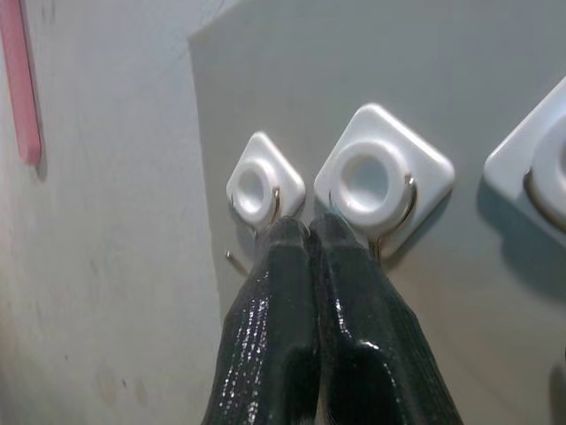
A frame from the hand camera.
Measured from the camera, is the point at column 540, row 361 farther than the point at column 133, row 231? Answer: No.
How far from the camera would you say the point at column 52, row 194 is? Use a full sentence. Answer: In this image, the depth of the point at column 52, row 194 is roughly 48.1 cm.
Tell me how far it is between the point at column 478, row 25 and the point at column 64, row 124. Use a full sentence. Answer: Measured in 3D, the distance from the point at column 478, row 25 to the point at column 64, row 124 is 43.3 cm.
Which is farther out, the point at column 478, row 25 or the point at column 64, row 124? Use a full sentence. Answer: Depth comparison of the point at column 478, row 25 and the point at column 64, row 124: the farther is the point at column 64, row 124.
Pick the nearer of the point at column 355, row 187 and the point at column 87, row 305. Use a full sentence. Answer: Between the point at column 355, row 187 and the point at column 87, row 305, the one more in the foreground is the point at column 355, row 187.
